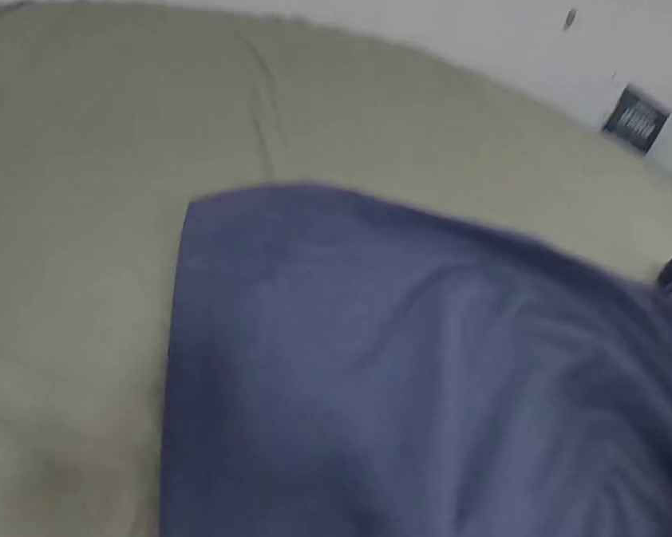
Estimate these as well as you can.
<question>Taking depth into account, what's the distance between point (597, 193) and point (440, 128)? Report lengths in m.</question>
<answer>0.239 m</answer>
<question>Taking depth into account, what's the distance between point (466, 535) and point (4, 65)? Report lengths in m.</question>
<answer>0.589 m</answer>
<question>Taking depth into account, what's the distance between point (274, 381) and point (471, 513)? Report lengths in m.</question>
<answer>0.112 m</answer>
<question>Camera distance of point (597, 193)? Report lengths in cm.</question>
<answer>55.4 cm</answer>
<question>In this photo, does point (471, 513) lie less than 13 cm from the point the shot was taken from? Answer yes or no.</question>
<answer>no</answer>
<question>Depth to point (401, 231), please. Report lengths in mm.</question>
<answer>296 mm</answer>
